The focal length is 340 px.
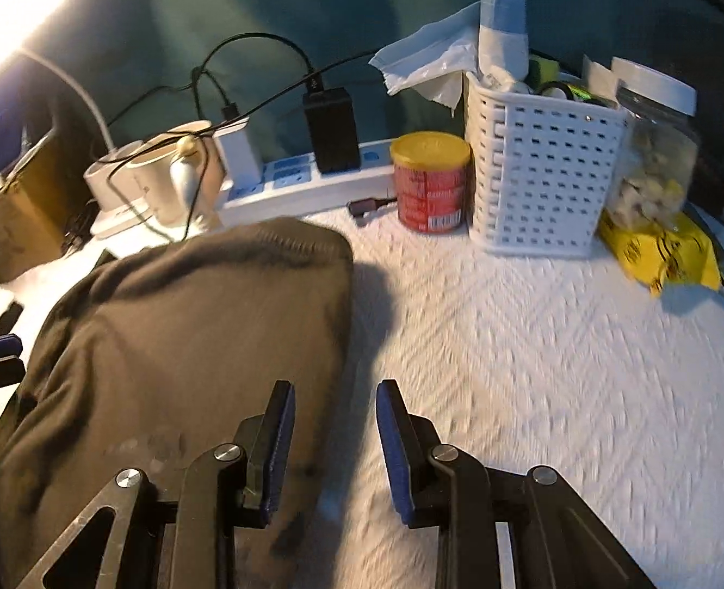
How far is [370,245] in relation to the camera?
9.61 inches

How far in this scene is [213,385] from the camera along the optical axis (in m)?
0.16

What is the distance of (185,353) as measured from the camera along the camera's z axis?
171 millimetres

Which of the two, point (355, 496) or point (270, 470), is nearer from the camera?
point (270, 470)

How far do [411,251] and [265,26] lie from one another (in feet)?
0.70

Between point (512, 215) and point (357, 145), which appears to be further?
point (357, 145)

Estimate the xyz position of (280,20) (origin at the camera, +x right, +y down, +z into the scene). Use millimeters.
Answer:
(-57, -212, 190)

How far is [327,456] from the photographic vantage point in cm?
14.7

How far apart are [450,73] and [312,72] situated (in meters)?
0.11

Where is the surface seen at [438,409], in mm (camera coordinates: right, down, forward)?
(39, 56, 157)

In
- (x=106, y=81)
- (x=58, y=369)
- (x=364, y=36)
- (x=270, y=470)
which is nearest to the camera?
(x=270, y=470)

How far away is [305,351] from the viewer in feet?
0.54

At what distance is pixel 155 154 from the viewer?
0.25m

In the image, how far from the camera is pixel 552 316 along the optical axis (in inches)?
7.17

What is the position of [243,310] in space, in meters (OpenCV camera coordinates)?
(-0.068, 0.009, 0.185)

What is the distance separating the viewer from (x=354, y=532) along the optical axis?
0.397 ft

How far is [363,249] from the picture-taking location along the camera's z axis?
242mm

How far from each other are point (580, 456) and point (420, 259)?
160 millimetres

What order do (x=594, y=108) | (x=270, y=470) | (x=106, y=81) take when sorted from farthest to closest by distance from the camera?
1. (x=106, y=81)
2. (x=594, y=108)
3. (x=270, y=470)

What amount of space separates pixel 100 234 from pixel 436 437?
16.08 inches

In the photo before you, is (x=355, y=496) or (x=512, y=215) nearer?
(x=355, y=496)

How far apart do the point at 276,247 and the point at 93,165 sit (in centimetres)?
33.4

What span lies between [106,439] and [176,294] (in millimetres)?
104
